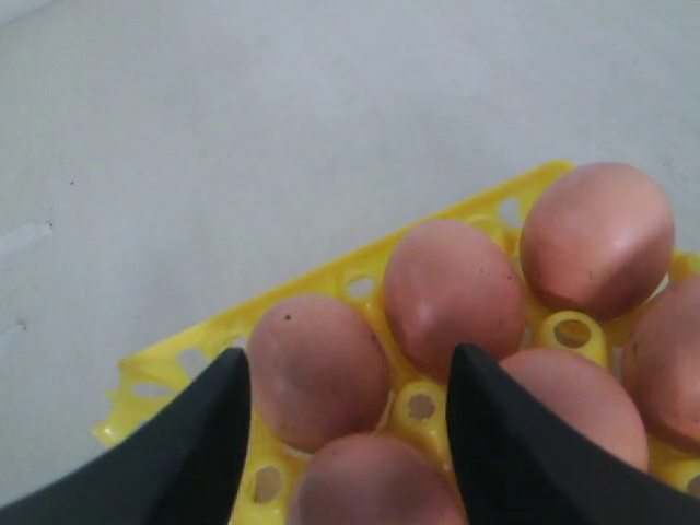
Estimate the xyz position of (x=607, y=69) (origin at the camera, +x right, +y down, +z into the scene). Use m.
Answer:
(0.144, -0.095, 0.303)

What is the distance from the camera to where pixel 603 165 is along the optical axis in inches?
6.37

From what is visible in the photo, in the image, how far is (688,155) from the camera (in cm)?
25.0

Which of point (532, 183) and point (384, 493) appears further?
point (532, 183)

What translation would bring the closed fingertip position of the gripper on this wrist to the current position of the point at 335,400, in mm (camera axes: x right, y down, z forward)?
(-3, 12, 25)

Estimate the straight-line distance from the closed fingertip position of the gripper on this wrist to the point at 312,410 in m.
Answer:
0.030

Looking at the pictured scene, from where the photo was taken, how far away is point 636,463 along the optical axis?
11.7cm

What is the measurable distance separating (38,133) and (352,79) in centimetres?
24.8

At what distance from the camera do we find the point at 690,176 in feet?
0.793

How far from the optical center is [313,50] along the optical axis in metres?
0.398

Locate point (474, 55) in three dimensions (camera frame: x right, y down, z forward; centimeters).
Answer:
(8.0, -11.7, 34.4)

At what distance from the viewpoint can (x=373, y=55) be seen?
1.225 ft

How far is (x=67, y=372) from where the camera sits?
0.843ft

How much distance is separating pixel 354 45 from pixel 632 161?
21.1 centimetres

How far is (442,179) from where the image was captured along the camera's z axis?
10.97 inches

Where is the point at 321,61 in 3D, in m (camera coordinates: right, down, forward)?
(-0.019, -0.126, 0.385)

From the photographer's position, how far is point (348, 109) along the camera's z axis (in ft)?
1.114

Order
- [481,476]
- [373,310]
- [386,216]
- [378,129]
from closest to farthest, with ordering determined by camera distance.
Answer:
[481,476]
[373,310]
[386,216]
[378,129]

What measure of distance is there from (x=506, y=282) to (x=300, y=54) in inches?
11.73

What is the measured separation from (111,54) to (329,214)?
319mm

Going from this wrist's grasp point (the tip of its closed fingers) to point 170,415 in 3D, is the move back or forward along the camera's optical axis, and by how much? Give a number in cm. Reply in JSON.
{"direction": "back", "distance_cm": 3.3}

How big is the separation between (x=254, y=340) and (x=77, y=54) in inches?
17.83

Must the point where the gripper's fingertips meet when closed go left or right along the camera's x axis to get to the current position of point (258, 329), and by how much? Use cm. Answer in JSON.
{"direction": "left", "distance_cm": 2.6}

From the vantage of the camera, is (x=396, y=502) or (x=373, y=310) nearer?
(x=396, y=502)

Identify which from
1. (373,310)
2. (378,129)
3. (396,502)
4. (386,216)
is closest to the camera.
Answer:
(396,502)

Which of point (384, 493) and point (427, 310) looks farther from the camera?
point (427, 310)

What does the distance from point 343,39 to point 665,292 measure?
1.031 ft
